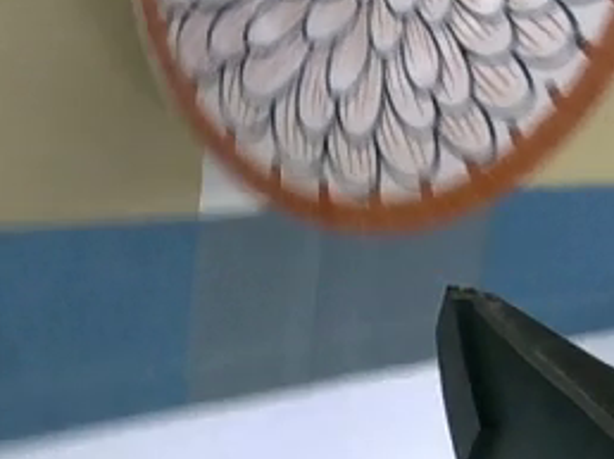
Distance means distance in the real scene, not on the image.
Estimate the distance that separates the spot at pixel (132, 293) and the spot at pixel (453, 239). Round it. 0.14 metres
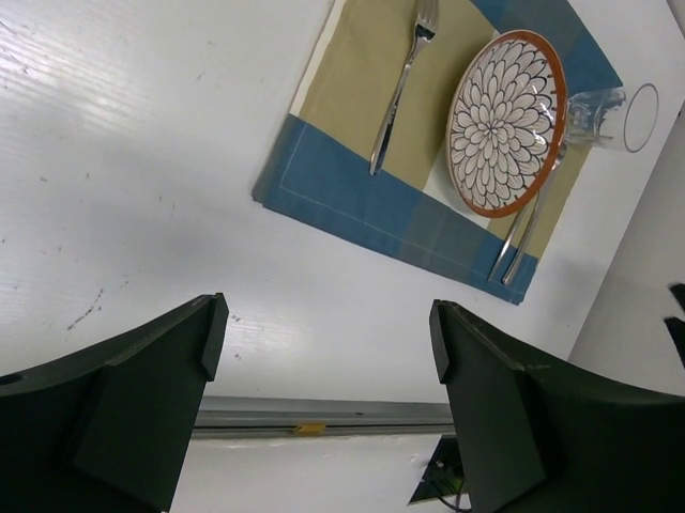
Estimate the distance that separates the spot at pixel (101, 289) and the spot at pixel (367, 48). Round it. 0.31 metres
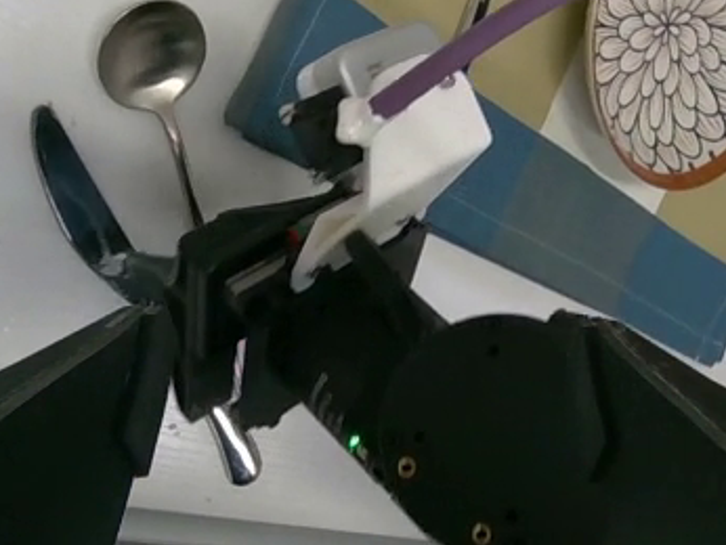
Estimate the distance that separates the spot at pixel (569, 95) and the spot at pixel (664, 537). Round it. 0.42 metres
